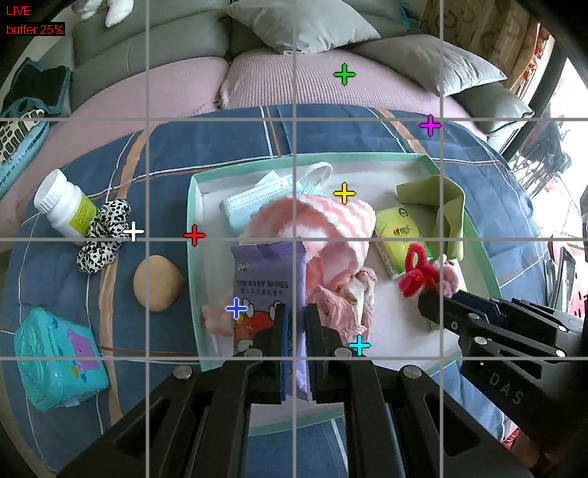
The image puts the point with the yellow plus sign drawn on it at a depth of 9 in.
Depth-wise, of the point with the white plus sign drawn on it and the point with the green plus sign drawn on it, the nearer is the point with the white plus sign drawn on it.
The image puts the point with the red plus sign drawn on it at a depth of 7 in.
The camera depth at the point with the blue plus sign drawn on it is 5 in.
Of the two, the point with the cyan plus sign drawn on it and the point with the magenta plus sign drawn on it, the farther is the point with the magenta plus sign drawn on it.
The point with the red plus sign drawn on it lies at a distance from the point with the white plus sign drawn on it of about 4 in.
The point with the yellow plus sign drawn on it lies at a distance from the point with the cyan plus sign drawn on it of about 6 in.
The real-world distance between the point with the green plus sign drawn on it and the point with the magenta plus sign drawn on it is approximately 9 in.
